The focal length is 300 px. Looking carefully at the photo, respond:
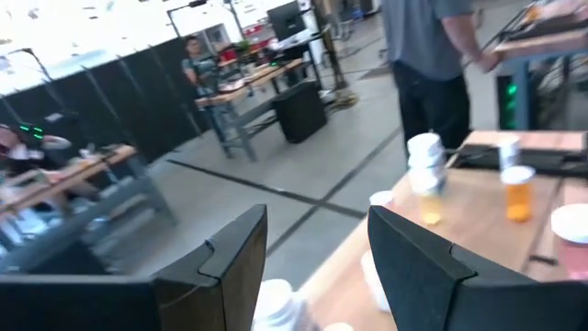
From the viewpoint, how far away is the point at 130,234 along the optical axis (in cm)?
303.9

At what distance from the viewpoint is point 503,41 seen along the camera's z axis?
1.563 meters

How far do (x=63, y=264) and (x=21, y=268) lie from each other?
22.4 centimetres

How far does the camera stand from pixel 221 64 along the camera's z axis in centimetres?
381.1

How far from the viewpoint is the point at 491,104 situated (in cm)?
276.9

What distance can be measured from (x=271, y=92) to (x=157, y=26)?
1.881 m

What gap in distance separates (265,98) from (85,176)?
7.551 feet

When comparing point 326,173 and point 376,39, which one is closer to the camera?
point 326,173

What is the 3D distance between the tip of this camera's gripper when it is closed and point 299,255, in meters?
1.897

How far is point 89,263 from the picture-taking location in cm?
227.6

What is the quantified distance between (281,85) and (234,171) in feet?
5.381

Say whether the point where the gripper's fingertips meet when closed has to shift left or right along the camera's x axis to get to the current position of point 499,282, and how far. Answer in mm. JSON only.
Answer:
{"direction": "right", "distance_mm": 29}

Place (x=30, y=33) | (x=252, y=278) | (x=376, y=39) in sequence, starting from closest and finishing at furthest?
(x=252, y=278)
(x=30, y=33)
(x=376, y=39)

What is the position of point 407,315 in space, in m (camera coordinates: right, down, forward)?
(0.030, 0.039, 0.079)

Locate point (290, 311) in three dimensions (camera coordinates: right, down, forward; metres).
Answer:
(-0.005, 0.125, 0.259)

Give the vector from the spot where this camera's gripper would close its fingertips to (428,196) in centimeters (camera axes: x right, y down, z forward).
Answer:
(15.6, 1.6, 26.2)

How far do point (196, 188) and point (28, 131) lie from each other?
1617 mm

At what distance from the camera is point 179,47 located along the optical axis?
14.507ft

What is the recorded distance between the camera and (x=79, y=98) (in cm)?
374.7

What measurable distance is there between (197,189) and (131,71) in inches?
80.26

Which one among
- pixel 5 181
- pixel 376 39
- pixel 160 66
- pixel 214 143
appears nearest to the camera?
pixel 5 181

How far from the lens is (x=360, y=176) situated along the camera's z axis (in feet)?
8.314

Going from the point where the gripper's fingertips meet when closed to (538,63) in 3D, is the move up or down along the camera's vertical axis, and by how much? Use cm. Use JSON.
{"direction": "up", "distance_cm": 56.9}

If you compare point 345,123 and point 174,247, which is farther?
point 345,123

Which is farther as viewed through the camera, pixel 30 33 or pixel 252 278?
pixel 30 33

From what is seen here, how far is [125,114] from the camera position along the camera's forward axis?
13.416ft

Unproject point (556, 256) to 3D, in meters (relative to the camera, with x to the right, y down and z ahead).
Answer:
(0.264, 0.090, 0.298)
